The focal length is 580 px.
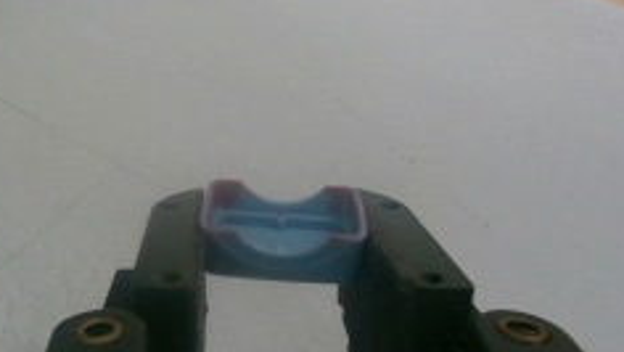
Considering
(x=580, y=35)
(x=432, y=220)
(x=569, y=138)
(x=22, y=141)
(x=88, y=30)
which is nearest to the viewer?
(x=22, y=141)

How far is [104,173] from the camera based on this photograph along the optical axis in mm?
179

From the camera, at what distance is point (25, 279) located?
14.4 centimetres

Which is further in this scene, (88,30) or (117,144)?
(88,30)

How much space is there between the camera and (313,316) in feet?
0.531

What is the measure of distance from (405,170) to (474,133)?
0.148ft

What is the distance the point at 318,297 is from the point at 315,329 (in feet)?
0.036

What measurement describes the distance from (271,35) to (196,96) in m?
0.061

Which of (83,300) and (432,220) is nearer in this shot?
(83,300)

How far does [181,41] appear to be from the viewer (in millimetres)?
244

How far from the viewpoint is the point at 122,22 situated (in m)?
0.244

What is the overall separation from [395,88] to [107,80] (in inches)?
4.80

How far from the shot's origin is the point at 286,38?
0.267 meters

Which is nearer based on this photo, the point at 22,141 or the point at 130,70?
the point at 22,141

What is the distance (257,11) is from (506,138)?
0.411 feet

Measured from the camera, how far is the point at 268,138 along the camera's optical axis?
21.3 centimetres

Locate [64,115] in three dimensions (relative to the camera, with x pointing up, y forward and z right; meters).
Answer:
(0.022, 0.193, -0.087)

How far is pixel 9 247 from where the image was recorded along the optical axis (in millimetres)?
150

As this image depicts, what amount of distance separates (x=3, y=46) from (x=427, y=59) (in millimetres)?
187

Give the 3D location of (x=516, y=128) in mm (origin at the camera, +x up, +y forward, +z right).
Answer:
(20, 260, 85)

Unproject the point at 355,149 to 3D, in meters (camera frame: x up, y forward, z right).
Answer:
(0.010, 0.221, 0.015)

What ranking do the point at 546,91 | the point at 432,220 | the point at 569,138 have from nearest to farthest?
1. the point at 432,220
2. the point at 569,138
3. the point at 546,91

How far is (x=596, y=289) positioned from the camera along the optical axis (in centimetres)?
20.1
